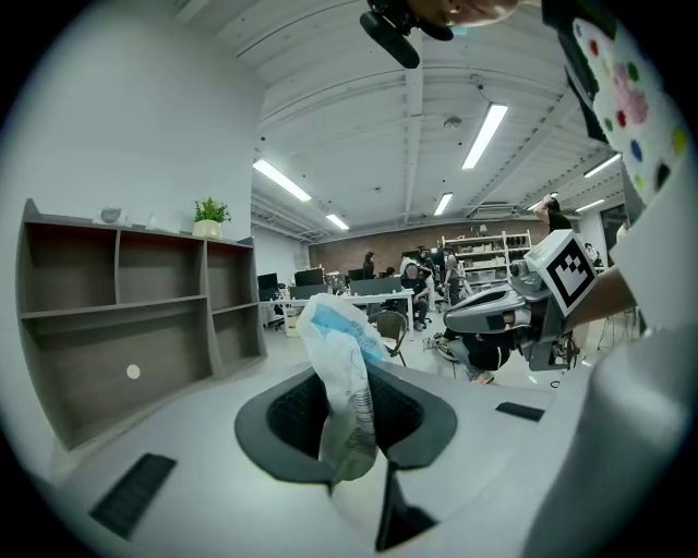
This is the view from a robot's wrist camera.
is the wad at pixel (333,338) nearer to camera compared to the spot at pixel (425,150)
Yes.

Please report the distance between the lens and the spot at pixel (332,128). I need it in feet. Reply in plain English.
Looks like 5 feet.

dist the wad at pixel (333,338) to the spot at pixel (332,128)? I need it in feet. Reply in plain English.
My estimate is 8 feet.

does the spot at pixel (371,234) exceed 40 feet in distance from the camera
No.

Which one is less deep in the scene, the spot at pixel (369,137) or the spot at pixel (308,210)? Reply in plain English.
The spot at pixel (369,137) sits closer.

